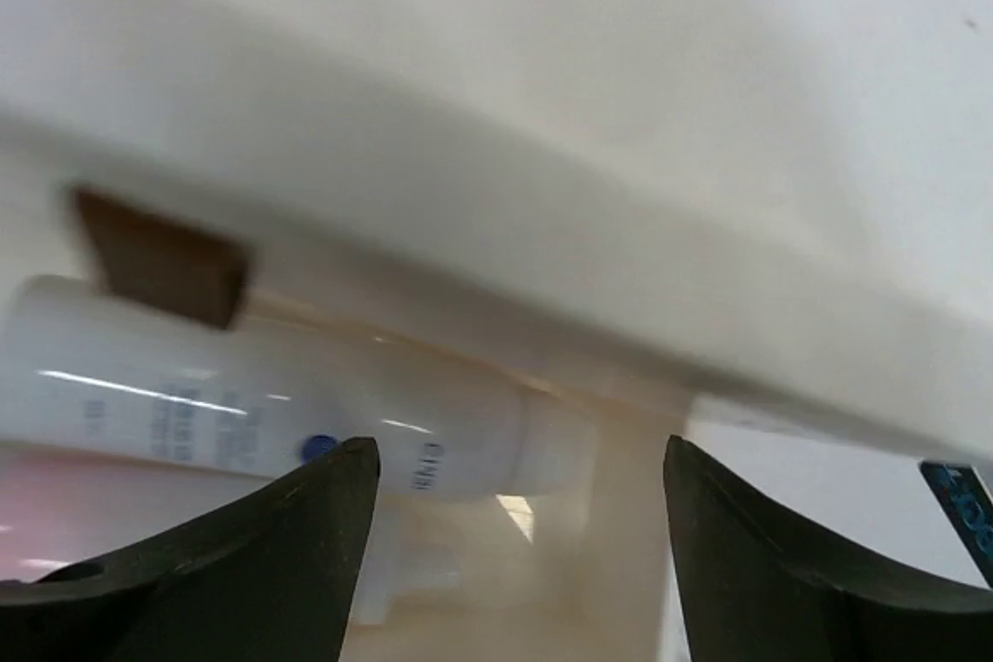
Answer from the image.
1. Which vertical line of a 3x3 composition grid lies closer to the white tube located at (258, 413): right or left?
Left.
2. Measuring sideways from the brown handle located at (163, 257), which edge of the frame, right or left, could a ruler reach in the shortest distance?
Left.
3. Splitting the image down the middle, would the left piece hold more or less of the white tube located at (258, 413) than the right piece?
More.
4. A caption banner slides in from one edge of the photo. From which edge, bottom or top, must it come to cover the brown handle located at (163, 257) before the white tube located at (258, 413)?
Top.
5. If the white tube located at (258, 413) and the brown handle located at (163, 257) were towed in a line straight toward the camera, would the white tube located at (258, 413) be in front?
No.
